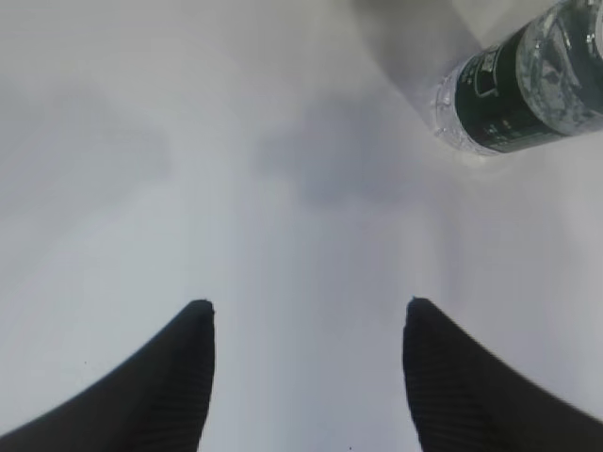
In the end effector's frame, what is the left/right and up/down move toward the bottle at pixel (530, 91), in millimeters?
90 to the right / 50 up
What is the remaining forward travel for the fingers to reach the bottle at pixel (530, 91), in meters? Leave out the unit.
0.095
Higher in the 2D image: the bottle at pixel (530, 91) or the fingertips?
the bottle at pixel (530, 91)
